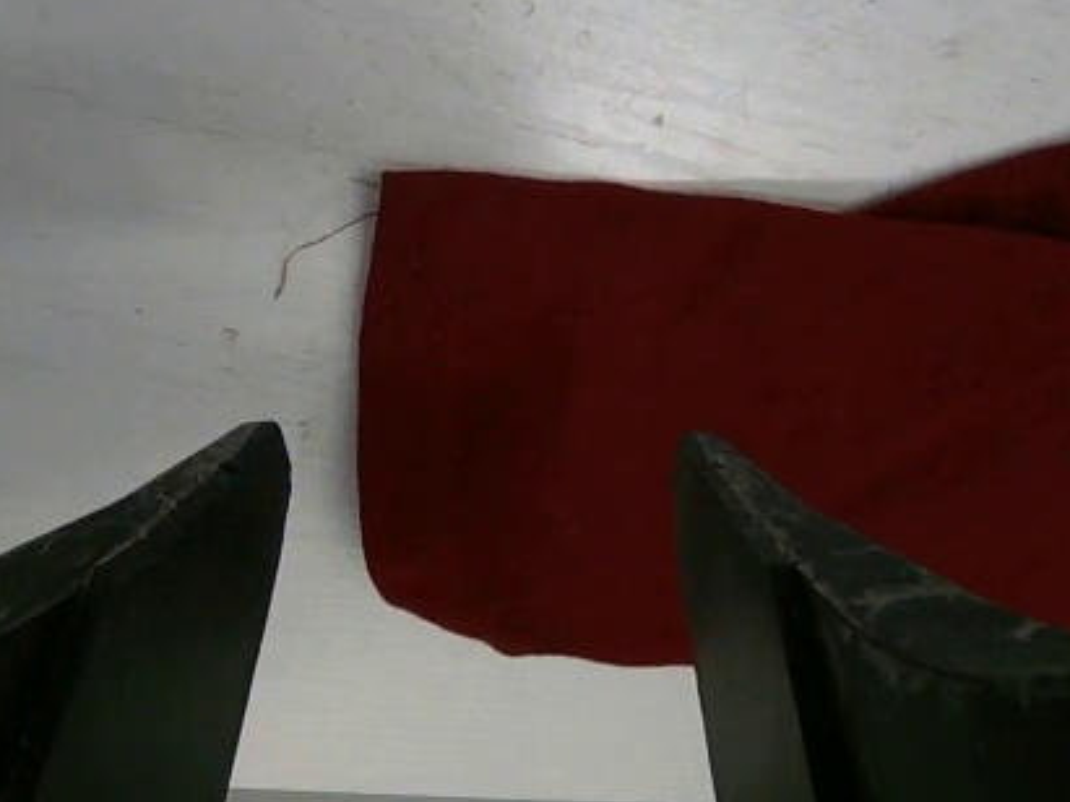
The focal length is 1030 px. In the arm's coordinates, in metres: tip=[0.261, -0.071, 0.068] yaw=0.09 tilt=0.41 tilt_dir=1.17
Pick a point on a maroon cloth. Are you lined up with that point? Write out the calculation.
Maroon cloth: at (1066, 371)
Spot straight below the gripper: (427, 280)
Error right in the image ~ 0.140 m
Error up in the image ~ -0.032 m
Image right, in the arm's axes = (cos(yaw), sin(yaw)) = (cos(0.09), sin(0.09)) = (0.996, 0.090)
Image up, in the arm's axes = (-sin(yaw), cos(yaw)) = (-0.090, 0.996)
Move = error right * image right + error up * image up = 0.140 * (0.996, 0.090) + (-0.032) * (-0.090, 0.996) = (0.142, -0.019) m
Goal = tip + move = (0.261, -0.071) + (0.142, -0.019) = (0.403, -0.090) m
Distance to move = sqrt(0.142**2 + (-0.019)**2) = 0.143 m
Lined up (within 0.02 m)? 0.143 >= 0.02, so no
